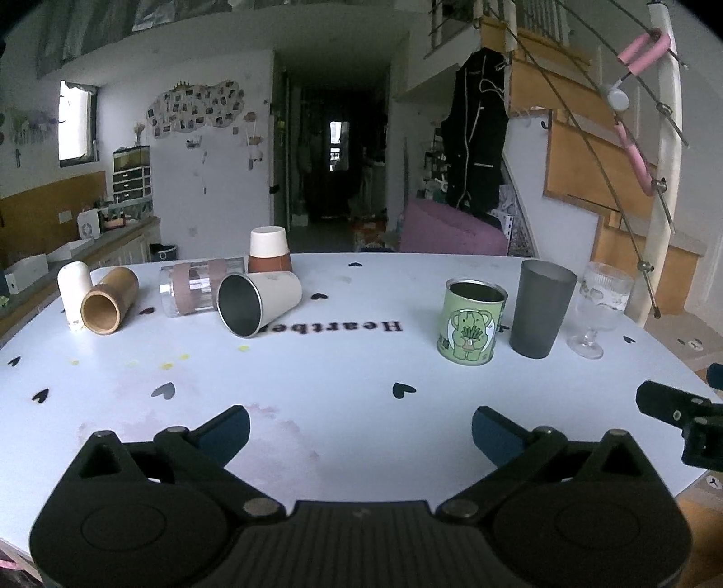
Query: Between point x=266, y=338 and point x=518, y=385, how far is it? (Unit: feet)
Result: 1.0
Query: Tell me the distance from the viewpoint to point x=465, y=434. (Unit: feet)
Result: 0.9
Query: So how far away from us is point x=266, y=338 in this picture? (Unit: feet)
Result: 1.3
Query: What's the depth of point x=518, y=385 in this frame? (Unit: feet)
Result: 1.1
